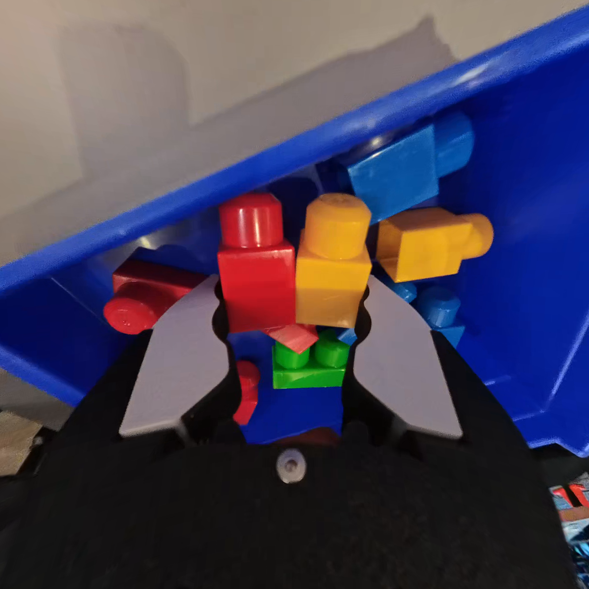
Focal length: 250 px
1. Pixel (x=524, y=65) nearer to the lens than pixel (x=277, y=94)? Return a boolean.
True
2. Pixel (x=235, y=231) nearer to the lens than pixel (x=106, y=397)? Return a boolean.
False
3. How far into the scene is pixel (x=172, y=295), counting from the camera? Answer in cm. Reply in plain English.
About 15 cm.
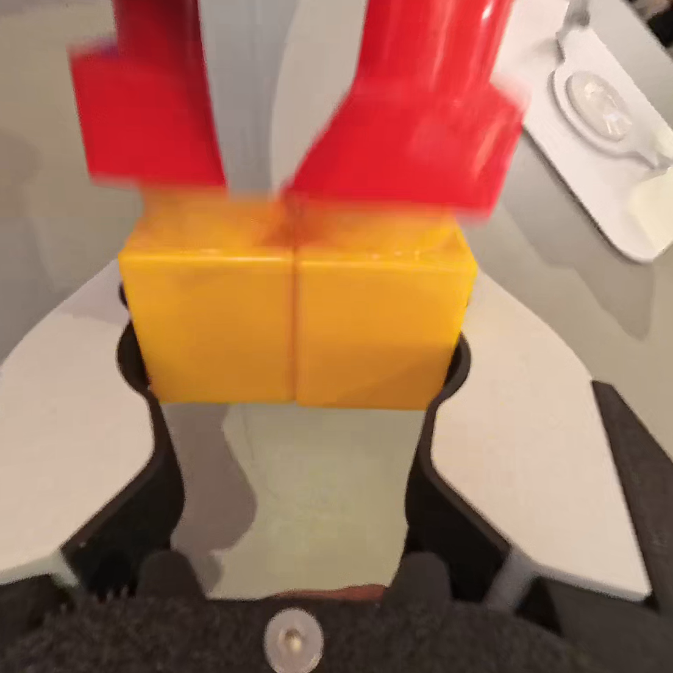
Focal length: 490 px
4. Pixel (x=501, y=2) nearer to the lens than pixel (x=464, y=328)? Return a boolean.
True
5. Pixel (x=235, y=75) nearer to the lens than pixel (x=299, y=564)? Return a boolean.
True
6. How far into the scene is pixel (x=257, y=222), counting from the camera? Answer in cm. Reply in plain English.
About 9 cm.
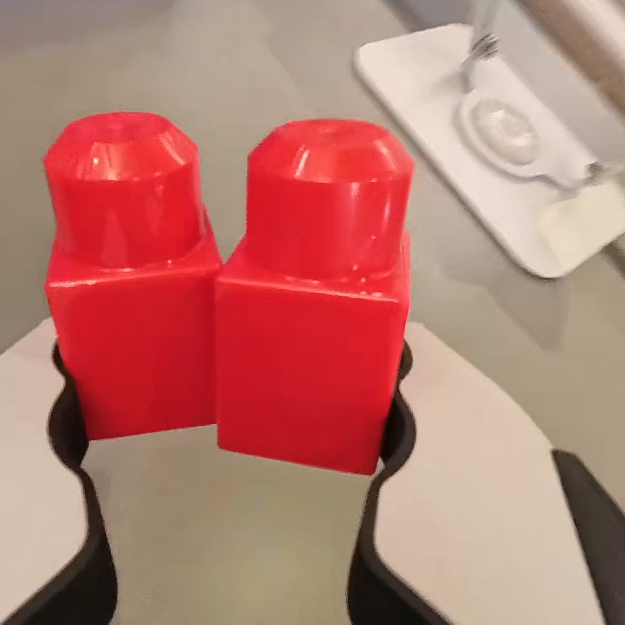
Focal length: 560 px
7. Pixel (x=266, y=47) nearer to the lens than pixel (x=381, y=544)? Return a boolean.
False
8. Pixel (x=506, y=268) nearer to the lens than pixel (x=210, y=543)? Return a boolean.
False
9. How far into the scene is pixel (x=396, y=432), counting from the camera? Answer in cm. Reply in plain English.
About 10 cm.
